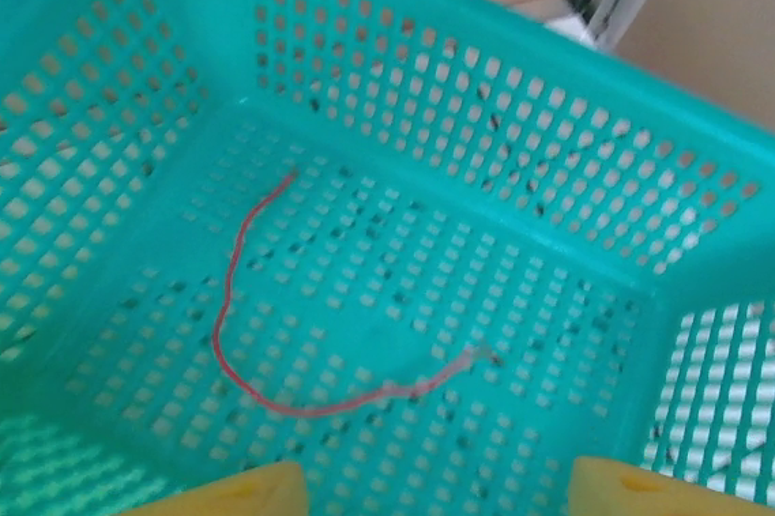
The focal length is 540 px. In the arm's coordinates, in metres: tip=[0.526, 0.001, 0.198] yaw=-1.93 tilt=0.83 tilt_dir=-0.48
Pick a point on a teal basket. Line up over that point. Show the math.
Teal basket: at (503, 189)
Spot straight below the gripper: (388, 492)
Gap right in the image ≈ 0.062 m
Gap up in the image ≈ 0.157 m
Image right, in the arm's axes = (cos(yaw), sin(yaw)) = (cos(-1.93), sin(-1.93)) = (-0.352, -0.936)
Image up, in the arm's axes = (-sin(yaw), cos(yaw)) = (0.936, -0.352)
Move = gap right × image right + gap up × image up = 0.062 × (-0.352, -0.936) + 0.157 × (0.936, -0.352) = (0.125, -0.113) m
Target = tip + move = (0.526, 0.001) + (0.125, -0.113) = (0.651, -0.112) m
Distance to move = √(0.125² + (-0.113)²) = 0.169 m
Lined up to begin with (within 0.02 m)? 0.169 ≥ 0.02, so no
